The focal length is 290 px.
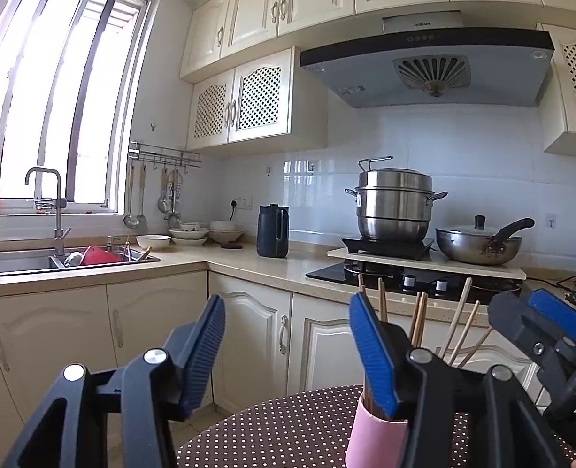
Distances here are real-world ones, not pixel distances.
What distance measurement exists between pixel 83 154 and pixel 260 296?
3.792 ft

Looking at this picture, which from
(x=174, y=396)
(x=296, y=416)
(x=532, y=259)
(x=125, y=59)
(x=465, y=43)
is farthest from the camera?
(x=125, y=59)

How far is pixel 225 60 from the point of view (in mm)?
1279

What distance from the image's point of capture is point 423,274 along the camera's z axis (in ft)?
2.757

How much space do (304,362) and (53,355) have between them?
2.649 feet

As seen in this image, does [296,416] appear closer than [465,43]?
Yes

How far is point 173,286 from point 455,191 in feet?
3.926

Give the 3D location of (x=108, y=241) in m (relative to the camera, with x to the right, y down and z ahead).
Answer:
(-0.857, 0.038, 1.193)

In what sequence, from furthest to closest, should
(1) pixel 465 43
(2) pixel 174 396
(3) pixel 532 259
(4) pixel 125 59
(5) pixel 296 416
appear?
1. (4) pixel 125 59
2. (3) pixel 532 259
3. (1) pixel 465 43
4. (5) pixel 296 416
5. (2) pixel 174 396

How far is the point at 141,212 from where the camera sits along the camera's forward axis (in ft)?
4.582

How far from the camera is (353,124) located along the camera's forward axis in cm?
134.1

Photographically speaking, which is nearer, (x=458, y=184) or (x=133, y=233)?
(x=458, y=184)

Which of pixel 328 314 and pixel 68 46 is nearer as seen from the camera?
pixel 328 314

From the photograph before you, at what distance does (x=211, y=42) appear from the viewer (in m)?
1.296

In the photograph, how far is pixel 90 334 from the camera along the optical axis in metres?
0.708

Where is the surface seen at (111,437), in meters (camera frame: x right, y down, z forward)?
(-0.663, 0.773, 0.730)

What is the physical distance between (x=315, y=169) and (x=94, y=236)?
117.7 cm

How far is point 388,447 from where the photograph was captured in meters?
0.230

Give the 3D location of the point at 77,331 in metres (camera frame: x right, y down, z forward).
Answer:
(-0.637, 0.299, 0.668)

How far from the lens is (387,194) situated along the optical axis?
2.955ft

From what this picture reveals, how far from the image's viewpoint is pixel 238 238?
5.459ft

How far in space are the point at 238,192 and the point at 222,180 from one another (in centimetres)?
15.2

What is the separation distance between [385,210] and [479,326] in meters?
0.481
